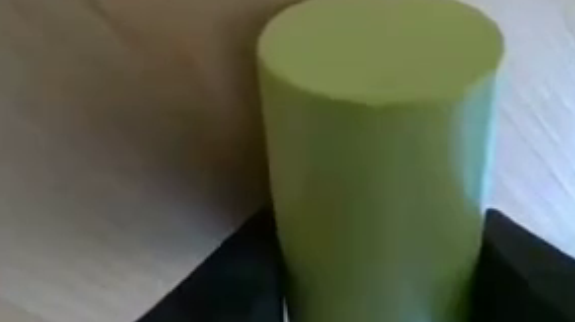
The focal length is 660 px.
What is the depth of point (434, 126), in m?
0.071
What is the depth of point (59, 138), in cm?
9.2
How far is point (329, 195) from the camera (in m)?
0.078
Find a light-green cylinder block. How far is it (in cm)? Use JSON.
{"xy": [381, 191], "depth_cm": 7.6}
